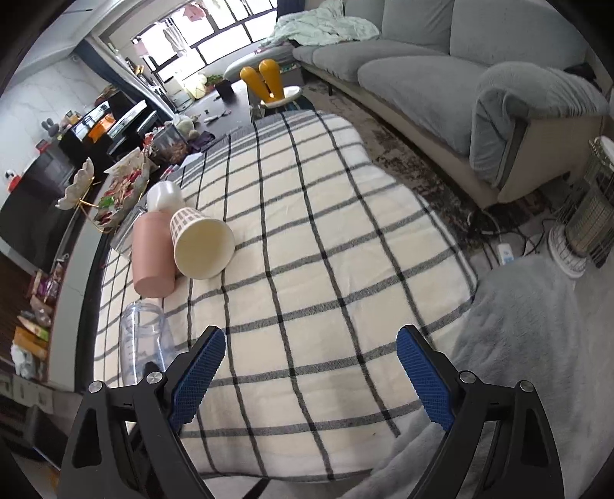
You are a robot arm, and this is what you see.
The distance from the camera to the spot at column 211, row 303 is 24.8 centimeters.
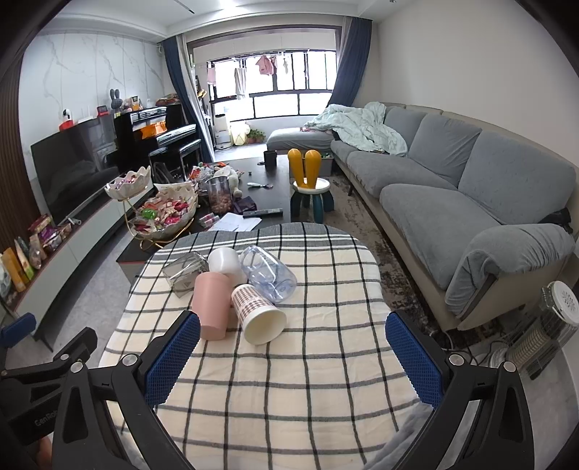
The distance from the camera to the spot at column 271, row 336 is 34.5 centimeters.
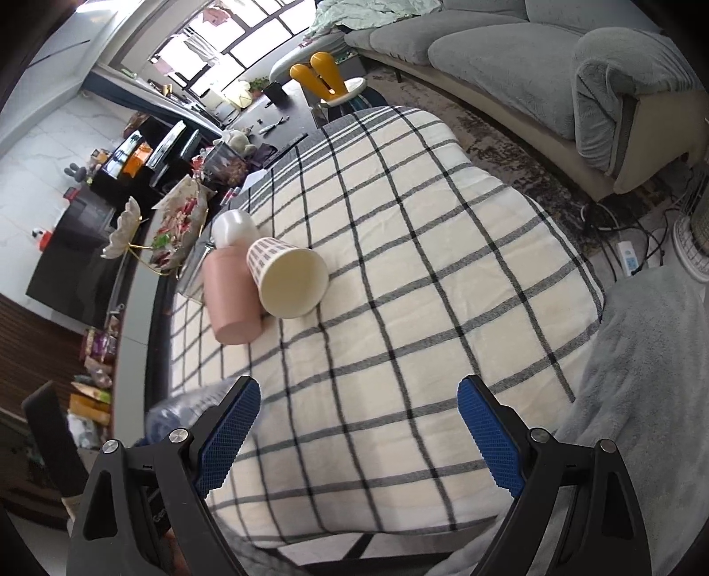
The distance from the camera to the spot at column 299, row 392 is 25.4 centimeters.
